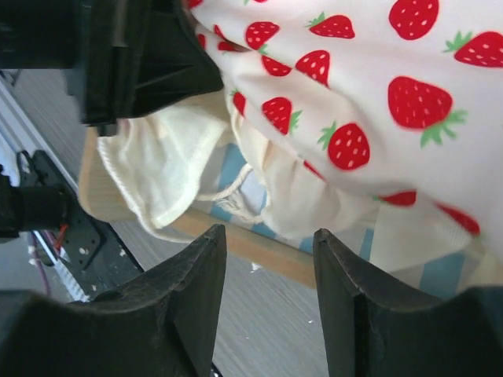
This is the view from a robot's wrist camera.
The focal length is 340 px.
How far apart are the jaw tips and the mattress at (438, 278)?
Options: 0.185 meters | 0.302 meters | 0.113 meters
0.113 meters
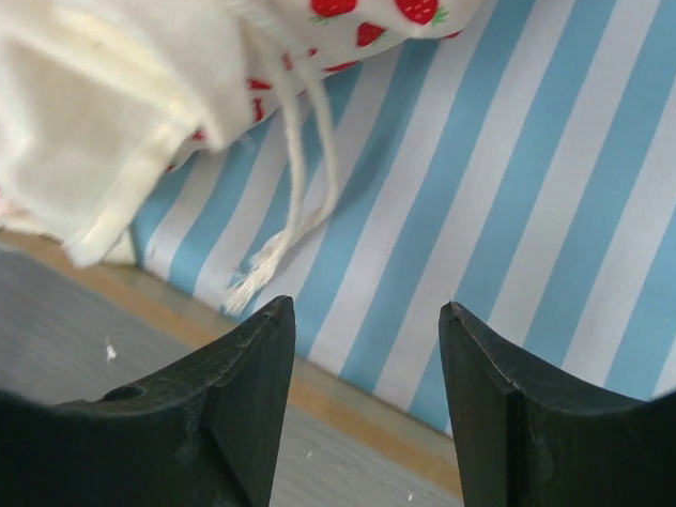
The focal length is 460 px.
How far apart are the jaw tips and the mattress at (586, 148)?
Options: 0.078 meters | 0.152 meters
0.152 meters
